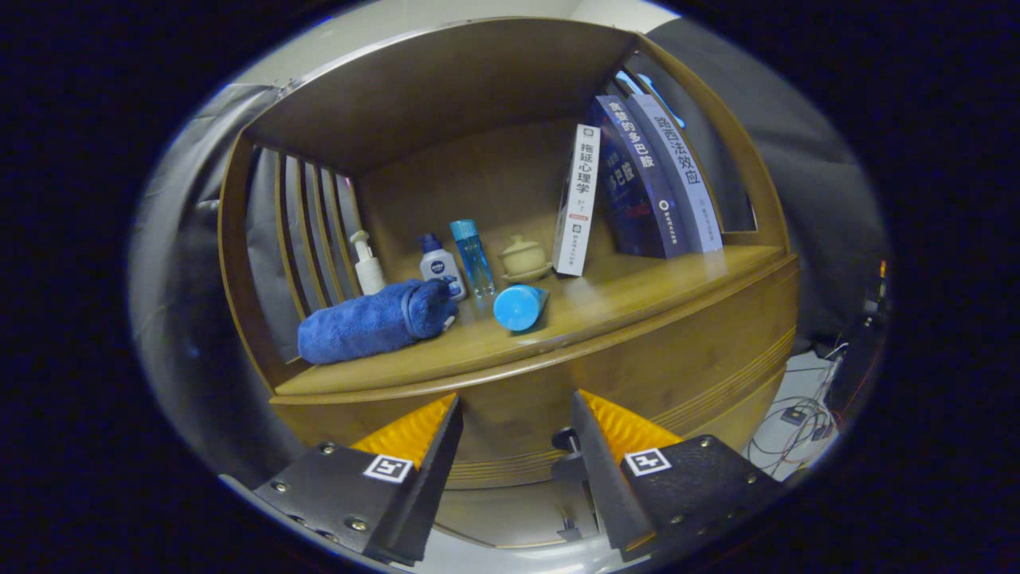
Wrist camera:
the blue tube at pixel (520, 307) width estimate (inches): 1.3
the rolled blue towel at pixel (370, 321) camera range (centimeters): 20.8
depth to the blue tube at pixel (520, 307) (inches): 6.8
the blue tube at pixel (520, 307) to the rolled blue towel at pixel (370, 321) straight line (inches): 5.5
